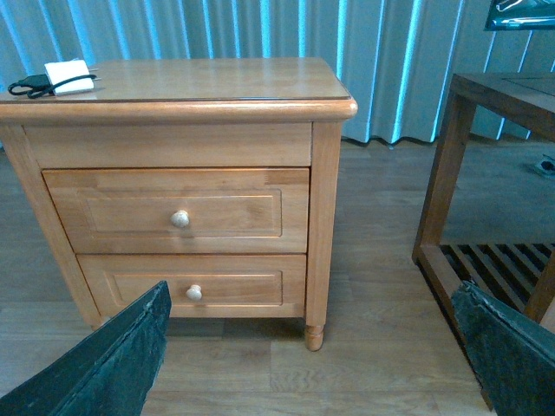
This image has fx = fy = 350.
(1) Next: overall length of the drawer @ (241, 210). Use cm. Answer in JSON.
Solution: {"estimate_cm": 36.5}
(2) From where this photo was taken, how far away is the drawer @ (241, 210) in cm? Answer in JSON.
Solution: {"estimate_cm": 49.9}
